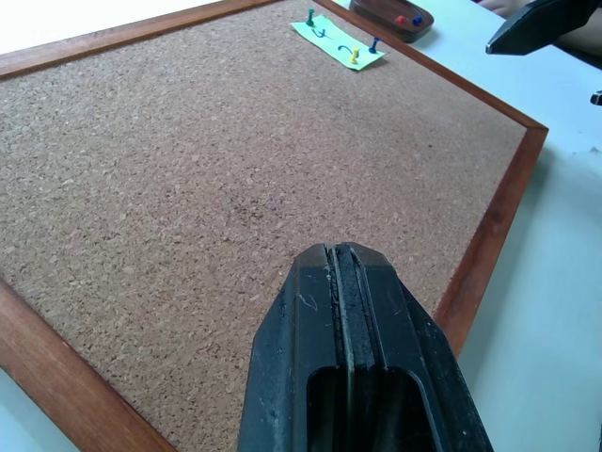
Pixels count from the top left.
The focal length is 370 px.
The blue pushpin located at column 418, row 20 is how far from the camera?
A. 37.1 cm
B. 9.6 cm
C. 4.9 cm
D. 18.9 cm
A. 37.1 cm
Relative to the camera, is the spot at column 79, row 201 farther off than the spot at column 181, row 386?
A. Yes
B. No
A. Yes
Could you check if the spot at column 90, row 226 is closer to the camera than 25 cm?
A. No
B. Yes
B. Yes
Camera distance of the spot at column 86, row 70?
A. 15.9 cm
B. 32.8 cm
C. 22.8 cm
C. 22.8 cm
